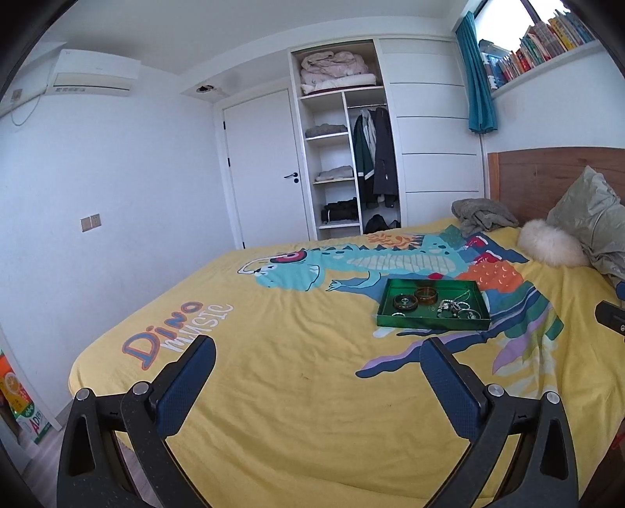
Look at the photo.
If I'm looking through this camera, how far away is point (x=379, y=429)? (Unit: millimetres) 321 millimetres
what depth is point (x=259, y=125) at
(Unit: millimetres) 2264 millimetres
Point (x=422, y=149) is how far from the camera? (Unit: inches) 61.0 inches
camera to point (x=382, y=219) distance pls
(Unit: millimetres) 2034 millimetres
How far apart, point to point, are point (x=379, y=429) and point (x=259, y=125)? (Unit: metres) 2.762 metres
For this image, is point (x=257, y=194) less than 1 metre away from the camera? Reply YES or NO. NO
